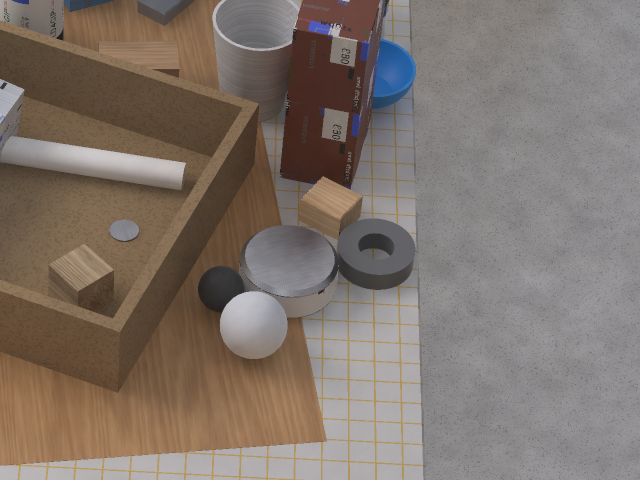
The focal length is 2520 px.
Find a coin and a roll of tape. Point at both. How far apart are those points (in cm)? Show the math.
Coin: pixel (124, 230), depth: about 220.4 cm
Roll of tape: pixel (373, 268), depth: about 217.7 cm
Difference across the image: about 22.0 cm
Depth difference = 220.4 - 217.7 = 2.7 cm
Total distance = sqrt(difference across the image^2 + depth difference^2) = sqrt(22.0^2 + 2.7^2) = 22.2 cm
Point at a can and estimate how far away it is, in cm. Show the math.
Position in the image: (291, 268)
Edges: (246, 242), (333, 293)
Apparent span = sqrt((333 - 246)^2 + (293 - 242)^2) = 101 px
Physical span: about 8.7 cm
Distance = focal length * physical span / apparent span = 2520 * 8.7 / 101 = 217.1 cm
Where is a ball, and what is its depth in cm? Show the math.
Position in the image: (253, 325)
Edges: (230, 349), (277, 301)
Apparent span = sqrt((277 - 230)^2 + (349 - 301)^2) = 67 px
Physical span: about 5.6 cm
Distance = focal length * physical span / apparent span = 2520 * 5.6 / 67 = 210.6 cm
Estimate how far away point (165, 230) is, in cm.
221.1
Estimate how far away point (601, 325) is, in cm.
346.4
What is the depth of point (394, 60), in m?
2.368
